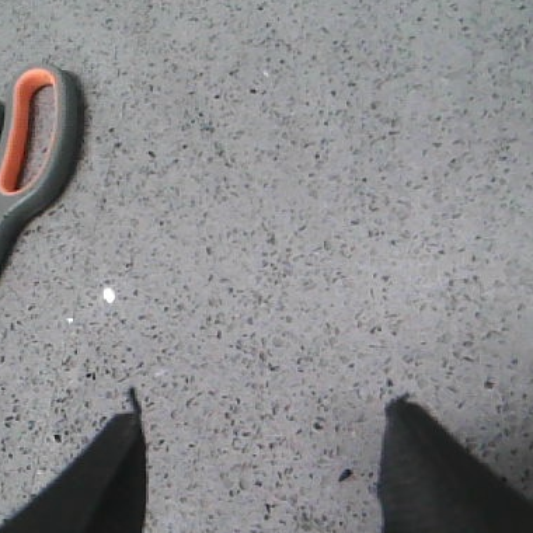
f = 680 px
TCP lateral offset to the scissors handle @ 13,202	4.1 inches to the left.
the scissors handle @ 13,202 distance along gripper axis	7.1 inches.
